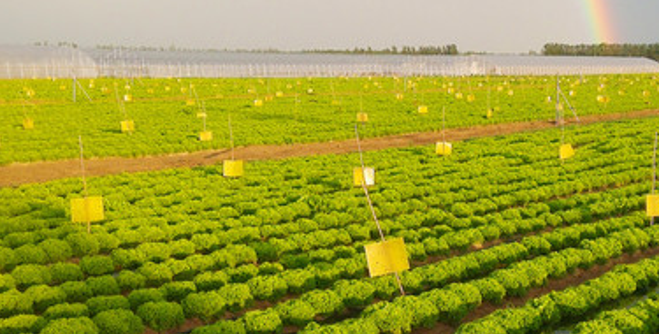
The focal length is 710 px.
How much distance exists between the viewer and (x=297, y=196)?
23.1 metres

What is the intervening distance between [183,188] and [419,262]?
10.9 m

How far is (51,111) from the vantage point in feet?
168

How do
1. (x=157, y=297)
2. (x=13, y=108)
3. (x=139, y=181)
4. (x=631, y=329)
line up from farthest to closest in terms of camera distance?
(x=13, y=108)
(x=139, y=181)
(x=157, y=297)
(x=631, y=329)

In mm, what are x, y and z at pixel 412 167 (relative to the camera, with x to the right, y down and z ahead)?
(3298, 37, 28041)

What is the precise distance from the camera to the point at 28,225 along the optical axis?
19923mm

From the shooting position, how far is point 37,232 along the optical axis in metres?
18.7

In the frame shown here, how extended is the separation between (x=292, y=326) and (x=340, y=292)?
1211mm

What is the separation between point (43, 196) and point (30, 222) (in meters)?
4.33

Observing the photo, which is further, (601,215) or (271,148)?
(271,148)

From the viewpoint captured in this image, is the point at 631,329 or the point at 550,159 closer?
the point at 631,329

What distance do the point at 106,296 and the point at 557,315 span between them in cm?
862

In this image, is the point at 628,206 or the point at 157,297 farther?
the point at 628,206

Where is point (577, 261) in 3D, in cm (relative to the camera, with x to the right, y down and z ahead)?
(554, 210, 1553)

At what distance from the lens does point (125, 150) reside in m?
33.6

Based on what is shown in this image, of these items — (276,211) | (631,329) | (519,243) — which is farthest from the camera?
(276,211)

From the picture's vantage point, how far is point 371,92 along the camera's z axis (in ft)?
244

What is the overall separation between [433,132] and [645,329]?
1219 inches

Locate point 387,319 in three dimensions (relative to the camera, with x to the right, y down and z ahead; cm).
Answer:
(103, 266, 1240)

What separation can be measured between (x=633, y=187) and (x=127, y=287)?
1678 centimetres

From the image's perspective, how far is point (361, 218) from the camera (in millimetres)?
20290

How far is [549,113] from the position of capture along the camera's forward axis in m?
51.4

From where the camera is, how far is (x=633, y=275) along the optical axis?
46.8ft
